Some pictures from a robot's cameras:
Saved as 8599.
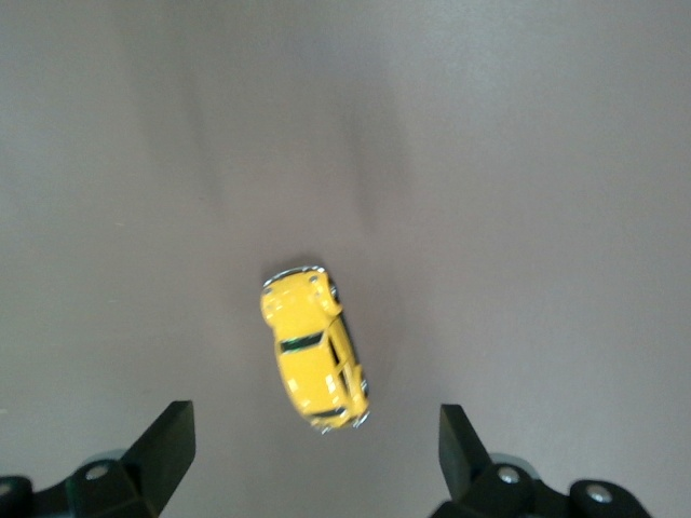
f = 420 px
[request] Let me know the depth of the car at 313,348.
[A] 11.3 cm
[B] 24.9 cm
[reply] [B] 24.9 cm
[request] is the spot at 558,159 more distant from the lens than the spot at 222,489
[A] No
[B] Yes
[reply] [A] No
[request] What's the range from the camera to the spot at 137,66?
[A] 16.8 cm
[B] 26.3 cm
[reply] [B] 26.3 cm
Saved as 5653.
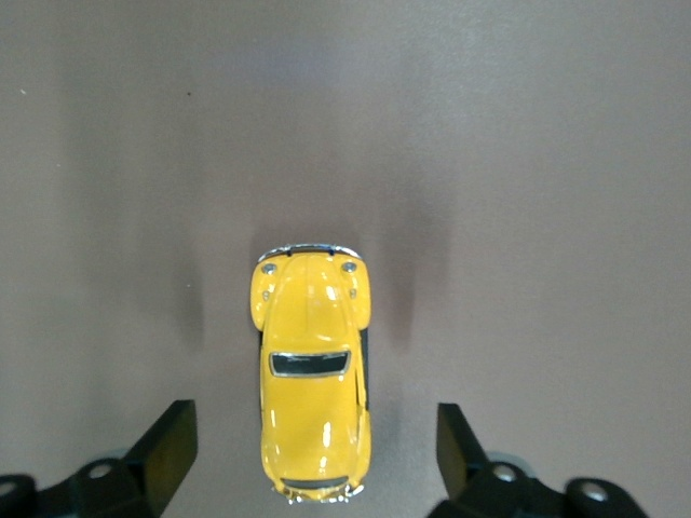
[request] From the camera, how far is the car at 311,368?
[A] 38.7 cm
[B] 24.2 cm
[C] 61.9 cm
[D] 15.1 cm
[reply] [D] 15.1 cm
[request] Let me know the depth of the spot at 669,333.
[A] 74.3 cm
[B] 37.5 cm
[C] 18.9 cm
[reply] [C] 18.9 cm
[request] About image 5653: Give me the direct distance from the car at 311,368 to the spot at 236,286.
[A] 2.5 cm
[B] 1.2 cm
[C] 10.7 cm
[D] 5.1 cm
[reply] [D] 5.1 cm
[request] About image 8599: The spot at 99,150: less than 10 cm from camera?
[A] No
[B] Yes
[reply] [A] No
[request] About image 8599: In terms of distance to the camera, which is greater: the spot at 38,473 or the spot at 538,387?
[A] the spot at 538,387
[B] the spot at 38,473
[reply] [B] the spot at 38,473
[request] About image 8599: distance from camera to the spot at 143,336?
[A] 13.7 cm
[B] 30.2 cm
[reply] [B] 30.2 cm
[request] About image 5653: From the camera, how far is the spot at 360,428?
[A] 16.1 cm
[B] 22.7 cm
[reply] [A] 16.1 cm
